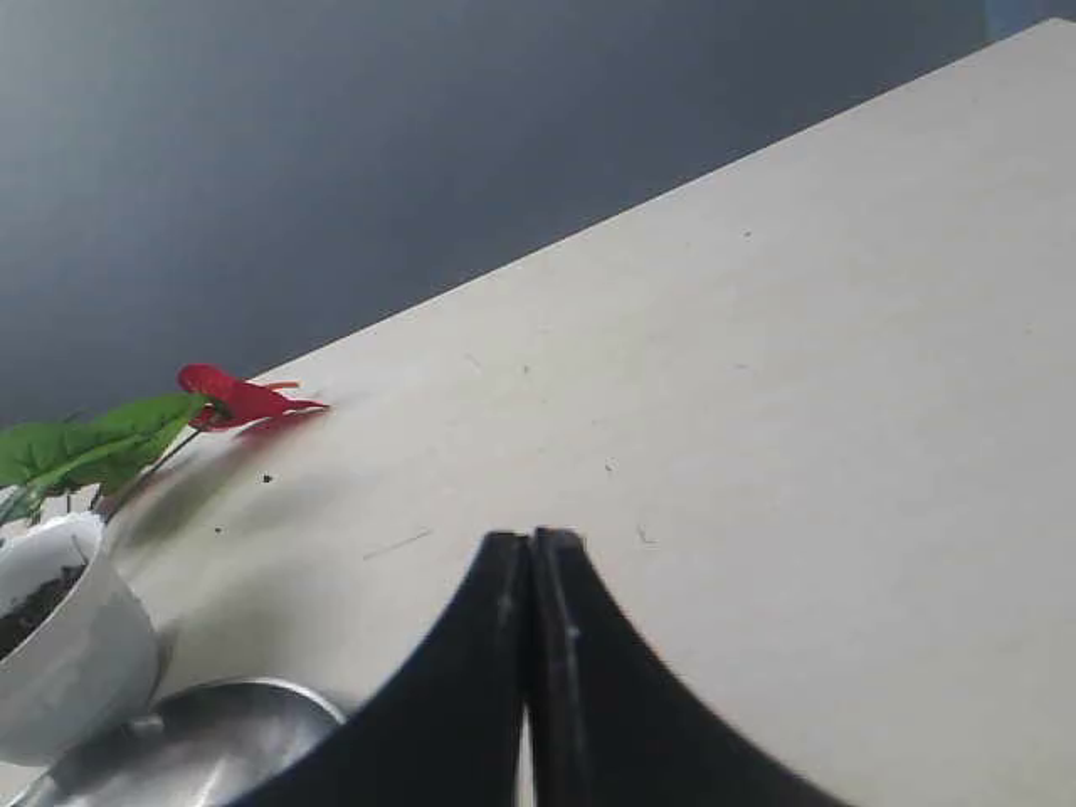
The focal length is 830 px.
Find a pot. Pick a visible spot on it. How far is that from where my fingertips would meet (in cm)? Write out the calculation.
Where the fingertips would meet: pixel (532, 588), depth: about 12.0 cm
Pot: pixel (66, 656), depth: about 38.9 cm
Forward = object depth - fingertip depth = 38.9 - 12.0 = 26.9 cm
Right of the fingertips: about -21.8 cm
Down from the fingertips: about 10.2 cm
Straight-line distance = sqrt(forward^2 + right^2 + down^2) = sqrt(26.9^2 + (-21.8)^2 + 10.2^2) = 36.1 cm
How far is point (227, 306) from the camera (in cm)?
101.1
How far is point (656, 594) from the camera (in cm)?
34.9
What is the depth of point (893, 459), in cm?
35.0
